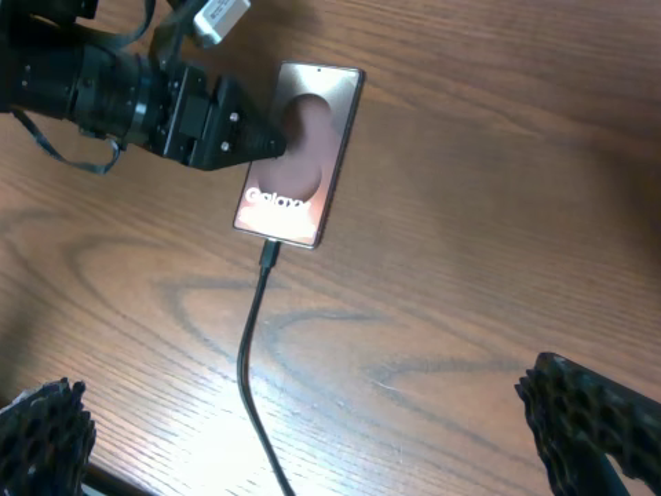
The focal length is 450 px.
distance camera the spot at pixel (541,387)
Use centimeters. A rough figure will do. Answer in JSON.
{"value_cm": 9}
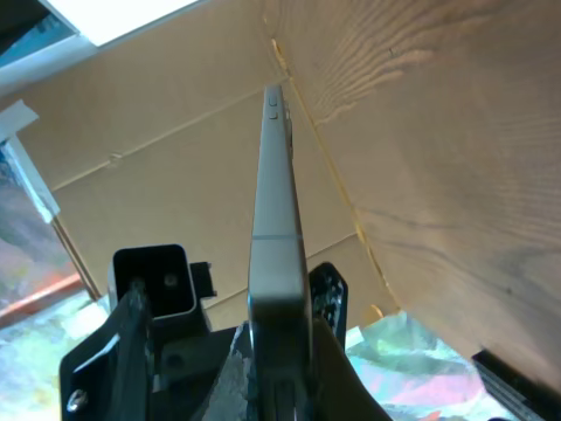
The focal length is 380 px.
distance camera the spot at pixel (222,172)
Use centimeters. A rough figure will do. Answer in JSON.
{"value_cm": 76}
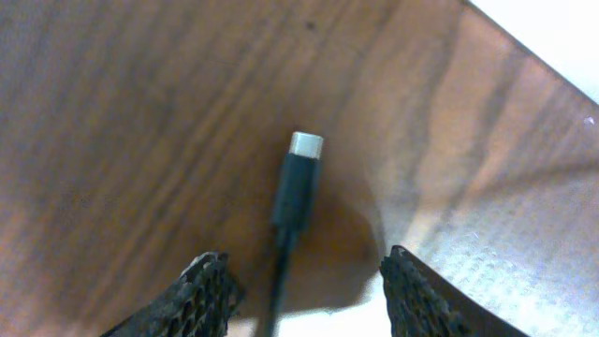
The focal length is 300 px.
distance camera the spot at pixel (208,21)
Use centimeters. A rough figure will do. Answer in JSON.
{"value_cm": 10}
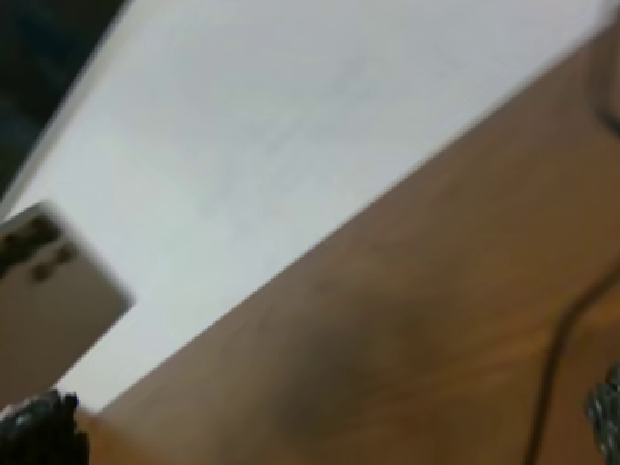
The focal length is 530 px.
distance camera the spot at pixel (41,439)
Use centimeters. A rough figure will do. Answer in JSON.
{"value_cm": 8}
